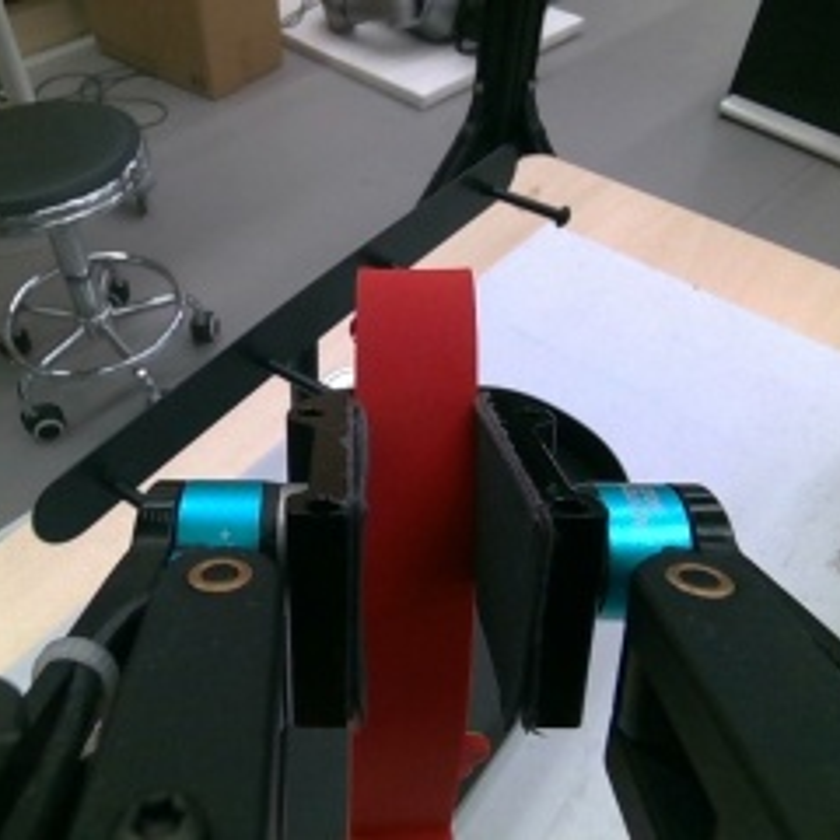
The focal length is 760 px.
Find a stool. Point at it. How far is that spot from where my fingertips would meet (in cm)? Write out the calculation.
Where the fingertips would meet: at (404, 470), depth ≈ 11.4 cm
Stool: at (43, 166), depth ≈ 103.0 cm
Ahead = object depth - fingertip depth = 103.0 - 11.4 = 91.6 cm
Right of the fingertips ≈ -41.3 cm
Down from the fingertips ≈ -35.3 cm
Distance = √(ahead² + right² + down²) = √(91.6² + (-41.3)² + (-35.3)²) = 106.5 cm
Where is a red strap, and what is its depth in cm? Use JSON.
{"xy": [428, 537], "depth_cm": 10.0}
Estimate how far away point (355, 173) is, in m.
1.825
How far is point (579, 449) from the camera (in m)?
0.441
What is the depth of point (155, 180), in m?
1.833
